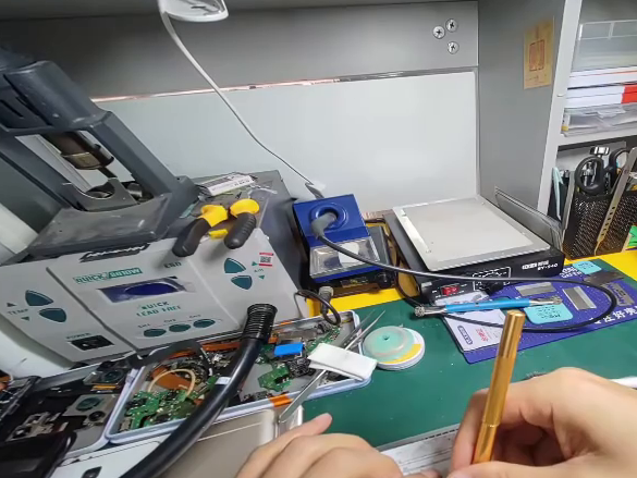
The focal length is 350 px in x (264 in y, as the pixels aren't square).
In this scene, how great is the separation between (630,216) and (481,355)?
26.4cm

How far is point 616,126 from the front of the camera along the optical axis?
30.2cm

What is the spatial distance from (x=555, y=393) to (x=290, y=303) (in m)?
0.253

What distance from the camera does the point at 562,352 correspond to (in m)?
0.233

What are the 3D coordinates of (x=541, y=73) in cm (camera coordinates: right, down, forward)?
(20.5, -21.1, 30.0)

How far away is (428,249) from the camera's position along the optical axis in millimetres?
350

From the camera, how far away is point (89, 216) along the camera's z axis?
35.0 centimetres

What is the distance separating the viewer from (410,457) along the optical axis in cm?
17.4

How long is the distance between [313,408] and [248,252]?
0.548 feet

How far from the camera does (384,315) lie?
1.100 ft

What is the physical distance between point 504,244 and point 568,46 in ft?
0.768

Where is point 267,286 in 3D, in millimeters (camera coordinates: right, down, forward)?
(-39, 54, 327)

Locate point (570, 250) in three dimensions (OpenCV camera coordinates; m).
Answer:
(0.279, 0.014, 0.331)

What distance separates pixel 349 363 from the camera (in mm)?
269

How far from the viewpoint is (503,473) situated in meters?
0.115

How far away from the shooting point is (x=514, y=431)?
0.144 meters
